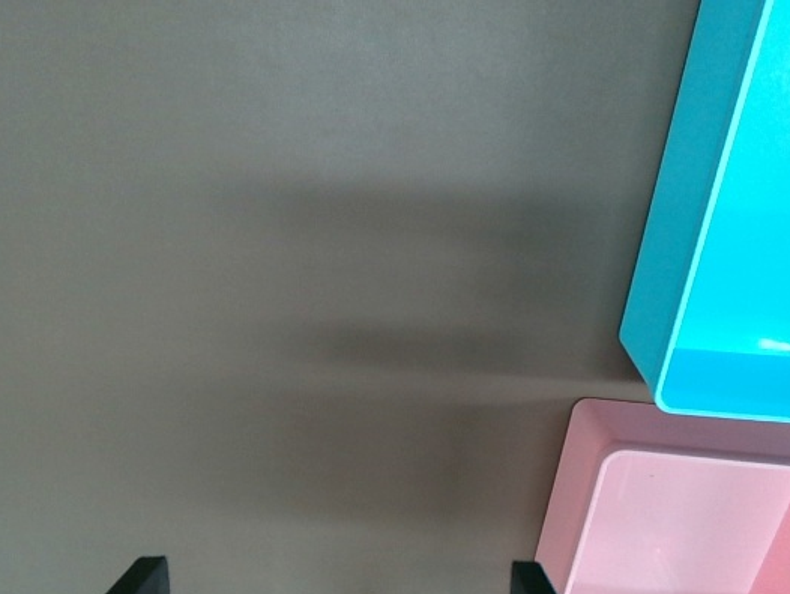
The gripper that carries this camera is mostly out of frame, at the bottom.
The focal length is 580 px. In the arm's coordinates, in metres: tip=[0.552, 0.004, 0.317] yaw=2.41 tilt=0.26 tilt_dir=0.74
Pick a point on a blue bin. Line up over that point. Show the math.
Blue bin: pixel (742, 327)
Where the gripper would land: (376, 289)
Error right in the image ≈ 0.296 m
Error up in the image ≈ -0.032 m
Image right, in the arm's axes = (cos(yaw), sin(yaw)) = (cos(2.41), sin(2.41)) = (-0.744, 0.668)
Image up, in the arm's axes = (-sin(yaw), cos(yaw)) = (-0.668, -0.744)
Move = error right * image right + error up * image up = 0.296 * (-0.744, 0.668) + (-0.032) * (-0.668, -0.744) = (-0.199, 0.222) m
Goal = tip + move = (0.552, 0.004) + (-0.199, 0.222) = (0.353, 0.226) m
Length of the move = sqrt((-0.199)^2 + 0.222^2) = 0.298 m
Already lined up (within 0.02 m)? 0.298 >= 0.02, so no
